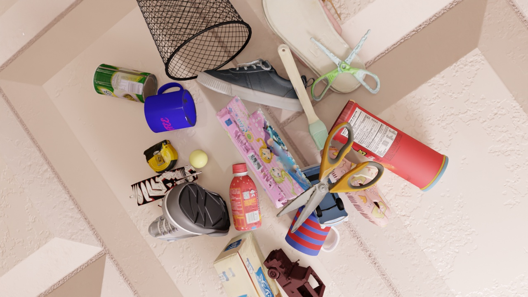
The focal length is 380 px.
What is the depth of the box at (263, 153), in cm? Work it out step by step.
Edges: (231, 99), (295, 197)
Real size across the view: about 23.1 cm
Apparent size = sqrt((295 - 231)^2 + (197 - 99)^2) = 117 px
Depth = focal length * real size / apparent size = 380 * 23.1 / 117 = 75.0 cm
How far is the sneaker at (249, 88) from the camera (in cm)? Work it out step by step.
Edges: (196, 77), (300, 103)
Real size across the view: about 21.7 cm
Apparent size = sqrt((300 - 196)^2 + (103 - 77)^2) = 107 px
Depth = focal length * real size / apparent size = 380 * 21.7 / 107 = 77.1 cm
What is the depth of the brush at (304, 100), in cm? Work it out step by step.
Edges: (278, 46), (324, 144)
Real size across the view: about 20.9 cm
Apparent size = sqrt((324 - 278)^2 + (144 - 46)^2) = 108 px
Depth = focal length * real size / apparent size = 380 * 20.9 / 108 = 73.5 cm
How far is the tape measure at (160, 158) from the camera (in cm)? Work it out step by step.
Edges: (148, 165), (176, 150)
Real size across the view: about 6.9 cm
Apparent size = sqrt((176 - 148)^2 + (165 - 150)^2) = 32 px
Depth = focal length * real size / apparent size = 380 * 6.9 / 32 = 81.9 cm
